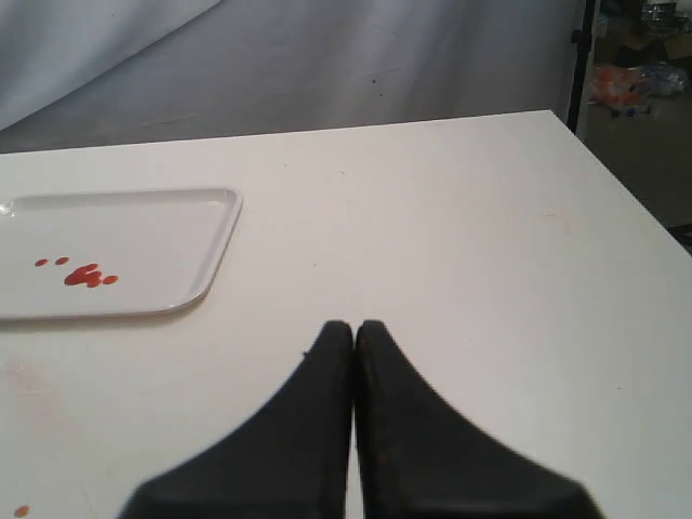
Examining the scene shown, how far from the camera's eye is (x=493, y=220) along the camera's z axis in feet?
1.74

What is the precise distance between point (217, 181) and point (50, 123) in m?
0.90

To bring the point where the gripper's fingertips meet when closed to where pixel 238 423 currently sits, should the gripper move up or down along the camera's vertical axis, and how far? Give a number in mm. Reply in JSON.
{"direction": "down", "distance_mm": 85}

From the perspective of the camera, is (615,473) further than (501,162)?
No

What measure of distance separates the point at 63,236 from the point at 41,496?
0.996 feet

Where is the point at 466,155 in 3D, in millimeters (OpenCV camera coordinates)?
(149, -102, 654)

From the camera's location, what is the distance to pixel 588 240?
19.29 inches

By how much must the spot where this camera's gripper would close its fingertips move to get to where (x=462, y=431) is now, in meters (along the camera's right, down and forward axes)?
(0.014, -0.008, -0.048)

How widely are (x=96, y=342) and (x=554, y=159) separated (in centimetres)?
51.9

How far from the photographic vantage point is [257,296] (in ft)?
1.48

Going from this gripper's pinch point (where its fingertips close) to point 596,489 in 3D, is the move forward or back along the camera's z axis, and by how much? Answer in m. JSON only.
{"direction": "forward", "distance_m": 0.175}

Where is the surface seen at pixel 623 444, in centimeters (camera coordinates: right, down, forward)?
(16.4, 12.1, 31.6)

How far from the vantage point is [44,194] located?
61.4 cm

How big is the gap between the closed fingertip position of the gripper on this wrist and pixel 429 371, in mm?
264

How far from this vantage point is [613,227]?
504 mm

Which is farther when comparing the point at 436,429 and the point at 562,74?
the point at 562,74

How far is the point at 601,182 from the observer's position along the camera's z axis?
1.897ft

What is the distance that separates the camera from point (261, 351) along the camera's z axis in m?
0.40

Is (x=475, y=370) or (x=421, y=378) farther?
(x=475, y=370)

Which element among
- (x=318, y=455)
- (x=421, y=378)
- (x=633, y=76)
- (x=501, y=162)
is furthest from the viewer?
(x=633, y=76)

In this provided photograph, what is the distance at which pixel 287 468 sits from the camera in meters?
0.06

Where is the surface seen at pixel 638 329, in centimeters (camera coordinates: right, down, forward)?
(21.5, 6.6, 39.3)

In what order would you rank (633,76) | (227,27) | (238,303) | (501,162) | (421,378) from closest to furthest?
(421,378) → (238,303) → (501,162) → (227,27) → (633,76)

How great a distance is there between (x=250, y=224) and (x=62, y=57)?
0.94 meters

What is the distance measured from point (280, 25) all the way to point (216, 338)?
102.0 centimetres

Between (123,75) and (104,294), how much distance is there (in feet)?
3.18

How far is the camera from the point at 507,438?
0.32 metres
